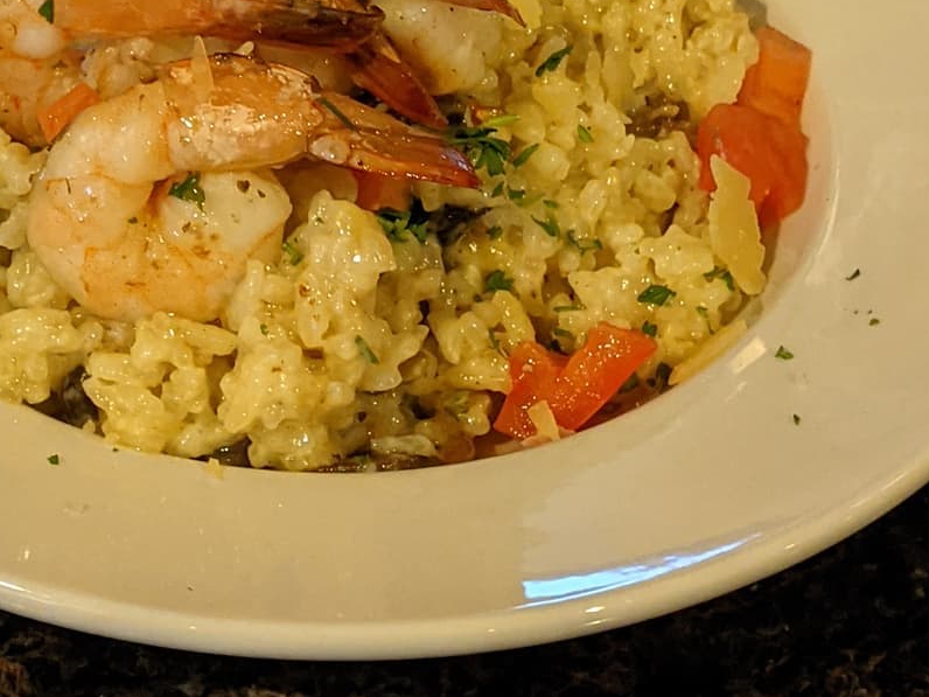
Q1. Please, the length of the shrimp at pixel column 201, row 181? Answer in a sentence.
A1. I'd say 69 mm.

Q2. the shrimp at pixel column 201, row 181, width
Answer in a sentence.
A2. I'd put it at 38 mm.

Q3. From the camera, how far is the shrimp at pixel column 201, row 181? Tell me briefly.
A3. Close to 467 mm.

